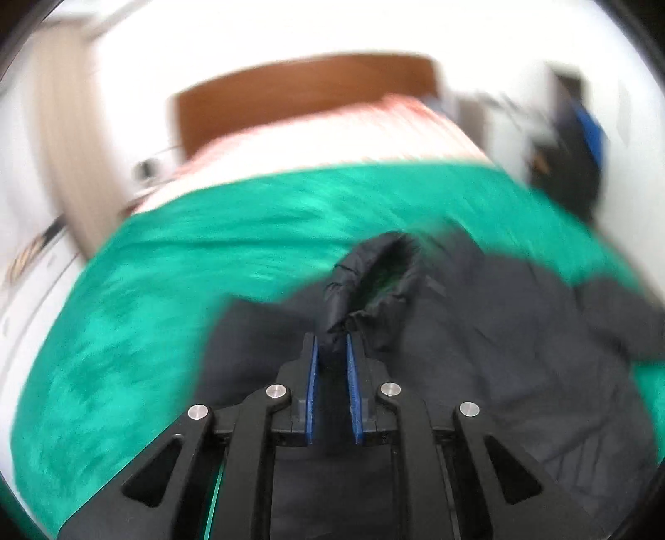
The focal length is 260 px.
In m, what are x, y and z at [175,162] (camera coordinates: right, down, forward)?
(-1.125, -0.821, 1.489)

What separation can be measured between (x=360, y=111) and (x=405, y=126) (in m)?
0.290

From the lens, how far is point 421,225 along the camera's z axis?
503 millimetres

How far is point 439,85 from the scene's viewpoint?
1.316 metres

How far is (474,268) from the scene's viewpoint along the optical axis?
0.351 meters

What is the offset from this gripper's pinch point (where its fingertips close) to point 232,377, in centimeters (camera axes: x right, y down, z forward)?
(-7.6, 4.5, 4.8)

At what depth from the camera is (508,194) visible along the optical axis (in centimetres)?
63.6

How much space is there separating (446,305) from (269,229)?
0.405 metres

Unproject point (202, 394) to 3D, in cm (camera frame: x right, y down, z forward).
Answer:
(-10.1, 9.4, 17.0)

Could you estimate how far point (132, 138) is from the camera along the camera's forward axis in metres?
1.296

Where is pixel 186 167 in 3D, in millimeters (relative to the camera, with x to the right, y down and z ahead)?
(-961, -725, 1422)

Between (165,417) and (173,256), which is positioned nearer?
(165,417)

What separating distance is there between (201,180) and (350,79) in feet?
3.616

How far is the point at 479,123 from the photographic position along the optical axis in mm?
1314

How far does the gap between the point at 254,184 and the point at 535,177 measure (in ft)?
6.197

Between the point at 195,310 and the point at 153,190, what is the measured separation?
1.652 metres

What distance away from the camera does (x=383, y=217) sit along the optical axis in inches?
22.26

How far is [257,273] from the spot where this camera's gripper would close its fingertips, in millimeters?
340

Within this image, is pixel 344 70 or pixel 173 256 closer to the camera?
pixel 173 256

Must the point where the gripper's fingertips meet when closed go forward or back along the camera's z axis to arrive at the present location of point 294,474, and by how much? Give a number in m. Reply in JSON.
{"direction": "forward", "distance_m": 0.032}

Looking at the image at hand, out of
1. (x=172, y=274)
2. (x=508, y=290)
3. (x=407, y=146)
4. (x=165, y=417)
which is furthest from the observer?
(x=407, y=146)

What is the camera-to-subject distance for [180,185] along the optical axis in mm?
1071

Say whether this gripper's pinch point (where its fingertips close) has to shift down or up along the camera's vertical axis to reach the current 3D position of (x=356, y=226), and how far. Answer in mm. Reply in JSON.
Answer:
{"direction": "up", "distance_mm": 140}

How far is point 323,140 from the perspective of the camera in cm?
117.5

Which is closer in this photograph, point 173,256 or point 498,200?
point 173,256

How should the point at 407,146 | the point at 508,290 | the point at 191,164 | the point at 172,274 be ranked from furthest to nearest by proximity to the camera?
the point at 191,164
the point at 407,146
the point at 172,274
the point at 508,290

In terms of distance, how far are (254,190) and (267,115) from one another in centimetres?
94.5
